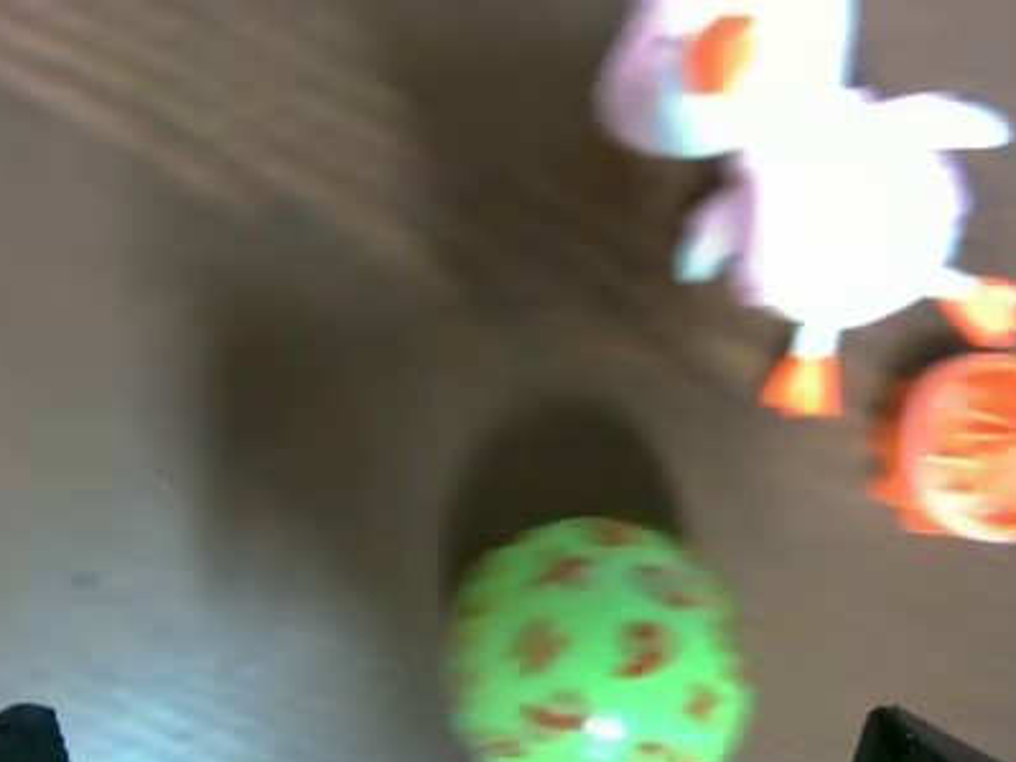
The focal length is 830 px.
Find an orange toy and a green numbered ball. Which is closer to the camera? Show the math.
Orange toy: pixel (989, 431), depth: about 22.1 cm
Green numbered ball: pixel (599, 689), depth: about 15.9 cm
Compare the depths: 15.9 < 22.1
Answer: green numbered ball
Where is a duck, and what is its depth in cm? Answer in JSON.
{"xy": [831, 228], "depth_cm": 20.3}
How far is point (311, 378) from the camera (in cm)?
21.7
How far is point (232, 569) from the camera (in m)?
0.211
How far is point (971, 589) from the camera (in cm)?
24.6
